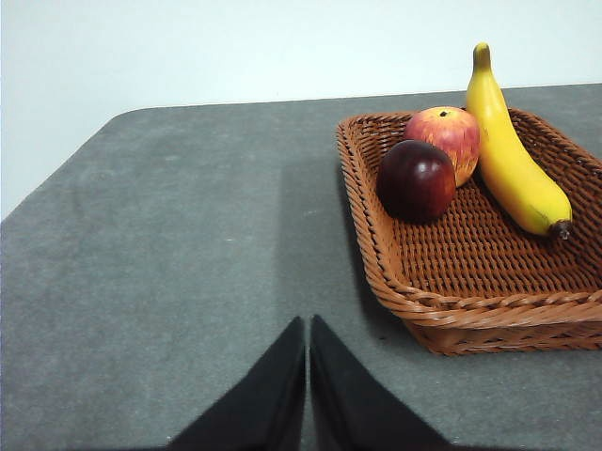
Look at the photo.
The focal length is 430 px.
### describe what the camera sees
A brown wicker basket holding a banana, a red and yellow apple and a dark red round fruit sits on the right side of a grey table.

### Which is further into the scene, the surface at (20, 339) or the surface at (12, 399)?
surface at (20, 339)

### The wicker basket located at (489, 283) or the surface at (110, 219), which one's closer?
wicker basket located at (489, 283)

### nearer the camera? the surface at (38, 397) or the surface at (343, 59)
surface at (38, 397)

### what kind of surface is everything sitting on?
A dark grey tabletop

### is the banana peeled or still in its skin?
The banana is still in its skin.

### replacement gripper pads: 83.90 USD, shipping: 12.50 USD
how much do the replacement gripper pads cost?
The replacement gripper pads cost 83.90 USD.

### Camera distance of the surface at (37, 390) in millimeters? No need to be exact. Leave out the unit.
249

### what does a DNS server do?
It translates domain names into IP addresses.

